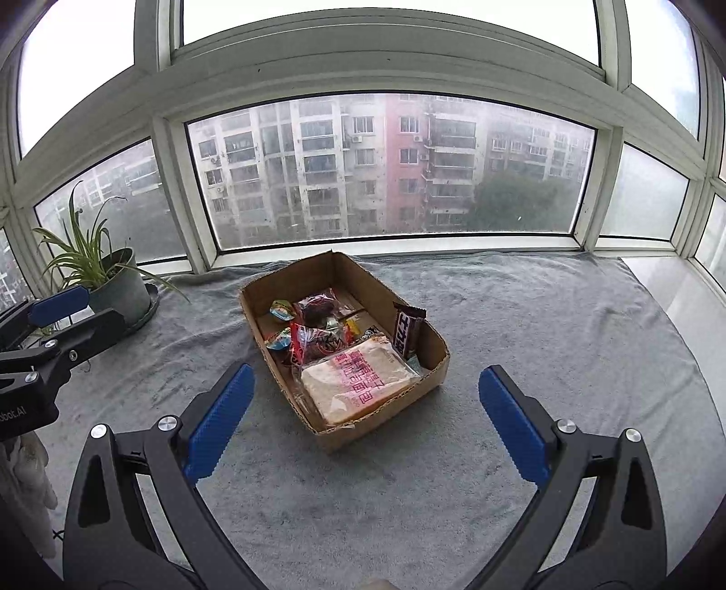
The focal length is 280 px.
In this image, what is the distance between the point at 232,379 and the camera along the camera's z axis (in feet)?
0.30

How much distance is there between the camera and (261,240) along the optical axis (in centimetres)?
52.8

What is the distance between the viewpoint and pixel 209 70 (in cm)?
26.3

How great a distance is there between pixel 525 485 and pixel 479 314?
0.26 meters

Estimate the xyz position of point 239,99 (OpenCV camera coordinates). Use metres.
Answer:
(-0.191, -0.286, 0.324)

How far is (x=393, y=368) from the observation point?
279 millimetres

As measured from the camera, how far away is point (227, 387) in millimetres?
86

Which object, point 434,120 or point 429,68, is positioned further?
point 434,120

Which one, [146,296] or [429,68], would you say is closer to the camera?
[429,68]

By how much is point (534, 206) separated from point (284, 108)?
53.1 centimetres

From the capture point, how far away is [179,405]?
0.28 m

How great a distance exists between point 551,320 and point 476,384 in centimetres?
19.2

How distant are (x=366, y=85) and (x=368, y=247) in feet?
0.97

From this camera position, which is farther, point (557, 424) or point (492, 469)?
point (492, 469)

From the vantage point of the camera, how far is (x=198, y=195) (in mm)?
439

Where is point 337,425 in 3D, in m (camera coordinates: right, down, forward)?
(-0.026, 0.132, 0.244)

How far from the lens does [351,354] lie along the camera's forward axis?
0.31 meters

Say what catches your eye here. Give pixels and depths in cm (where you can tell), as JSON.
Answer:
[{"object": "grey cloth", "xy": [522, 318], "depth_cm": 38.8}, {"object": "box", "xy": [434, 370]}]
